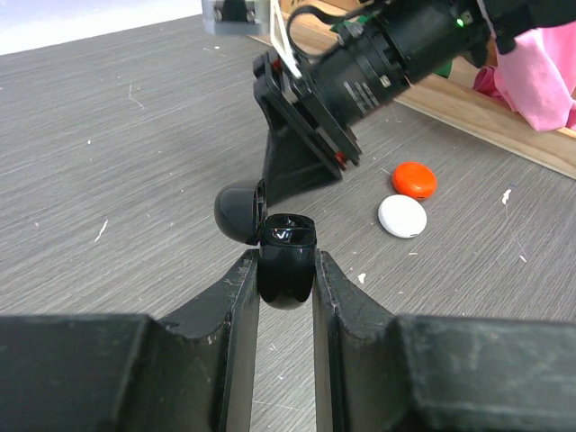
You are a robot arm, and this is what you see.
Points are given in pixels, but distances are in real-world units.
spatial distance the spot at (77, 250) to the spot at (405, 40): 301 mm
spatial distance the glossy black case at (288, 238) to the spot at (45, 255): 264 mm
viewer distance to the spot at (200, 143): 403 mm
